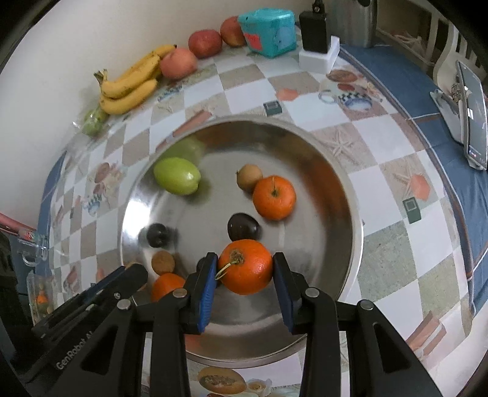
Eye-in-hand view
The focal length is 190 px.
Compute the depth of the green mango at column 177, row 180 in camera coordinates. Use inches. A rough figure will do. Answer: roughly 7 in
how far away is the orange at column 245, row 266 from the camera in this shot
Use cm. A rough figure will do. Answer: roughly 11 cm
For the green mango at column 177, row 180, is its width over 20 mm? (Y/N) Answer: Y
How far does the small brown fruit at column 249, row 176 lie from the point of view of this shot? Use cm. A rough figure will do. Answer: roughly 16 cm
